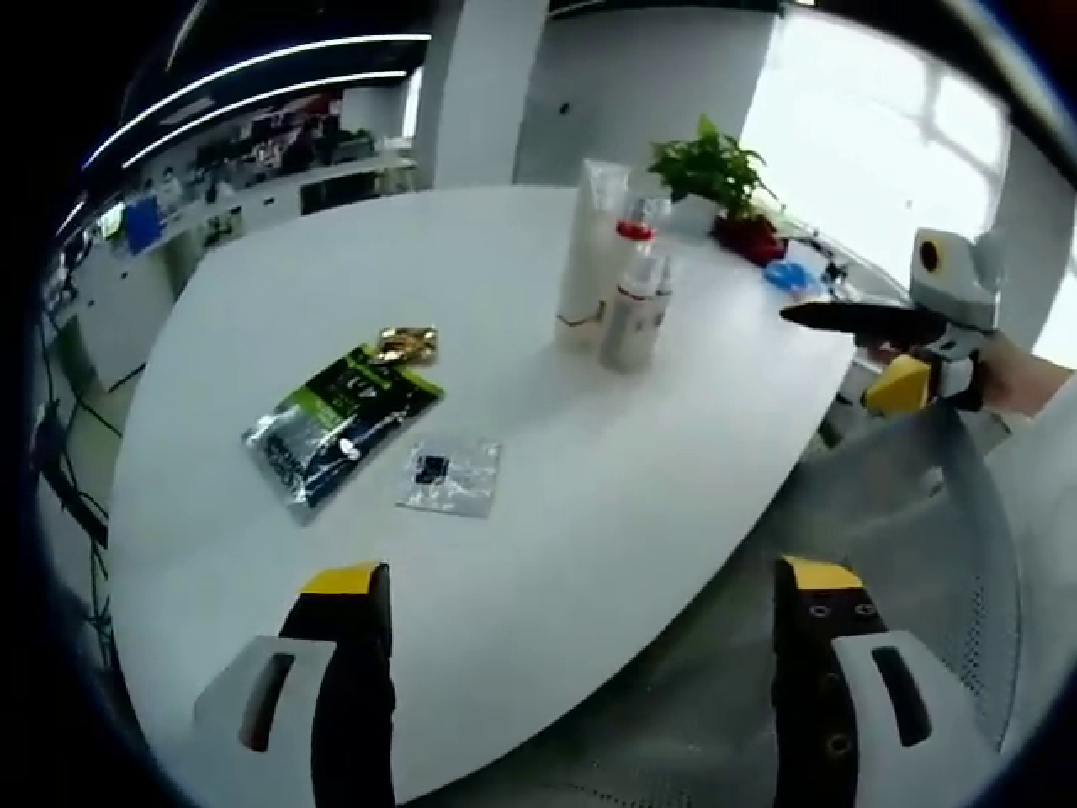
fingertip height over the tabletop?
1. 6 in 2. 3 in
2

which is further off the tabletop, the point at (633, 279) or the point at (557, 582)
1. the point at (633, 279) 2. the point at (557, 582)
1

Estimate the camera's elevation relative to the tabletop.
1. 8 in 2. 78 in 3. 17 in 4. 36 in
1

